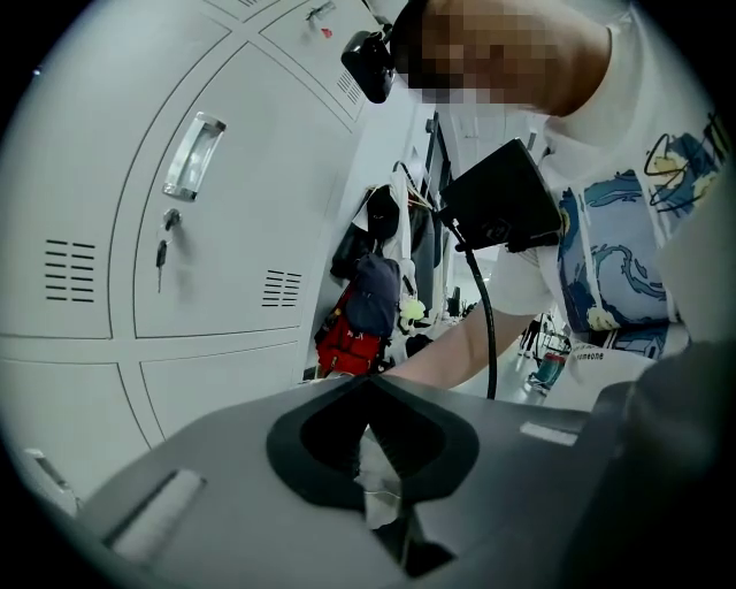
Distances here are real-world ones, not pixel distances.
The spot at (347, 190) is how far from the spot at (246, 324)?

Approx. 0.907 m.

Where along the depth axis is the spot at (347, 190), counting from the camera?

Approx. 0.881 m.

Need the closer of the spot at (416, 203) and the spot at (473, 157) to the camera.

The spot at (416, 203).

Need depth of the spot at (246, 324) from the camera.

Approx. 0.223 m.

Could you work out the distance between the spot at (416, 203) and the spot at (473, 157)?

Approx. 4.140 m.

